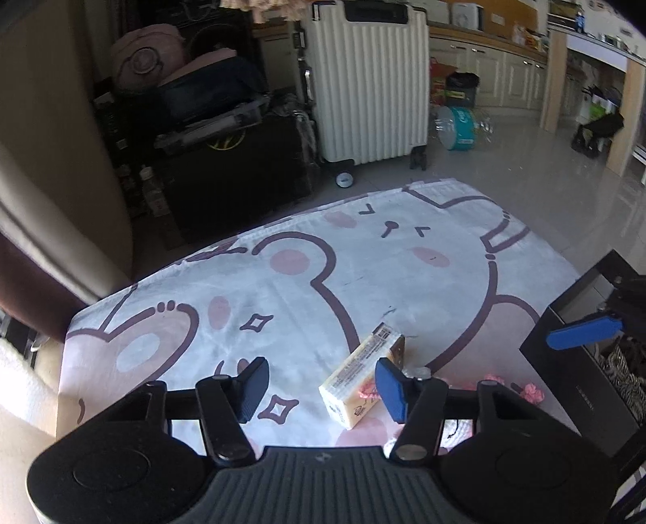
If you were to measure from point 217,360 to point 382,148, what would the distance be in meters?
0.768

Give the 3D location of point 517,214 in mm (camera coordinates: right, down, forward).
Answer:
(548, -227, 698)

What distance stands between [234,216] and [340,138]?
35.4cm

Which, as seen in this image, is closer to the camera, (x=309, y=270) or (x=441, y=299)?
(x=441, y=299)

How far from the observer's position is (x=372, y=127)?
74.0 cm

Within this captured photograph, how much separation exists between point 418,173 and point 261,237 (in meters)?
0.674

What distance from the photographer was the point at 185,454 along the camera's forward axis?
2.20 inches

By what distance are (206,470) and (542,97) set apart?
2.539 meters

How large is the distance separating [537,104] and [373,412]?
238.8 centimetres

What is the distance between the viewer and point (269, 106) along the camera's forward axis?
752 mm

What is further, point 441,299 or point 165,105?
point 165,105

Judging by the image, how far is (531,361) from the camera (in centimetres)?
24.4

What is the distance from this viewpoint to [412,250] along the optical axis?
0.370 meters

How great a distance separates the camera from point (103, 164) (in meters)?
0.533

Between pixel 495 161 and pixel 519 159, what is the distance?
0.151 m

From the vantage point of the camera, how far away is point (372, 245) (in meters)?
0.382

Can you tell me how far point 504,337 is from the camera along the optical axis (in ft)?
0.886

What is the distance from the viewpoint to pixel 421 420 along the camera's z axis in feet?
0.239

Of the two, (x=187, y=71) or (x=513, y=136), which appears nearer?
(x=187, y=71)

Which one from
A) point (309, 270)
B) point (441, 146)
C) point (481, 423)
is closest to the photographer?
point (481, 423)

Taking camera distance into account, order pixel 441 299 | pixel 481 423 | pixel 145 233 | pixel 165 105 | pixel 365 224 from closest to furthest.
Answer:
pixel 481 423, pixel 441 299, pixel 365 224, pixel 165 105, pixel 145 233

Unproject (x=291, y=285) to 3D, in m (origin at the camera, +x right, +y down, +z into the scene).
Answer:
(-0.035, -0.011, 0.348)

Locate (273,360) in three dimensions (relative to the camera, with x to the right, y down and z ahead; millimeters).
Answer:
(-47, 63, 284)
